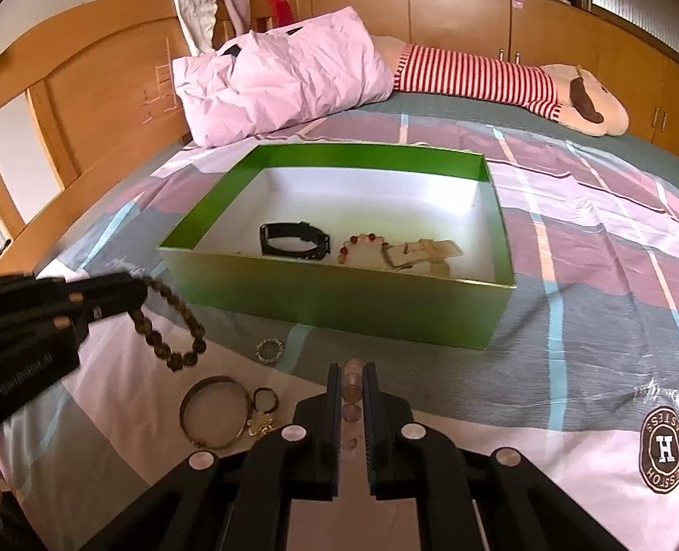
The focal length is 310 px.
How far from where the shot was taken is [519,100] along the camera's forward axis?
0.712 m

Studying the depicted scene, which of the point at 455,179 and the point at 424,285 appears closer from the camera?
the point at 424,285

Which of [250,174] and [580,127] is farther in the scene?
[580,127]

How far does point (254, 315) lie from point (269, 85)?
0.544 metres

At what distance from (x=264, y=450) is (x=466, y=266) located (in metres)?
0.251

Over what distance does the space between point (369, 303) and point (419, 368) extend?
0.059m

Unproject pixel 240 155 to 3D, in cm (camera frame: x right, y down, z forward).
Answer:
(-18.7, -22.8, 52.7)

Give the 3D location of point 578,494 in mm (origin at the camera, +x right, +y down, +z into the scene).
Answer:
(155, 140, 114)

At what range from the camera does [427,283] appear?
17.5cm

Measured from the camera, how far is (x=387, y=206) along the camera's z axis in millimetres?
348

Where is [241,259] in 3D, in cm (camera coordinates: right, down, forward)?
(-6.8, -1.2, 20.4)

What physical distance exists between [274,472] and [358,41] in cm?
85.8

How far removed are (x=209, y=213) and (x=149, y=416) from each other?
199 mm

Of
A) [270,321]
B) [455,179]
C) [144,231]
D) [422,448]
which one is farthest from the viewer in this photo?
[144,231]

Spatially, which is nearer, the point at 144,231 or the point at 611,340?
the point at 611,340

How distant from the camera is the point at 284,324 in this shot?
24.3cm

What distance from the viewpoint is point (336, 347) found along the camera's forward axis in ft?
0.735

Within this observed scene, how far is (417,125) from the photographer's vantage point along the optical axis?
0.556 meters

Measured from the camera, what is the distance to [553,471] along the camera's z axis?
0.132 meters

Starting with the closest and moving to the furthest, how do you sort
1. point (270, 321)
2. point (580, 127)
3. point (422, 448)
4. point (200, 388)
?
point (422, 448) → point (200, 388) → point (270, 321) → point (580, 127)

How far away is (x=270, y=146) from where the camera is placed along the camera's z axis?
1.149ft

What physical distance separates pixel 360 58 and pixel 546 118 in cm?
55.8

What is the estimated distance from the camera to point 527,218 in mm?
317
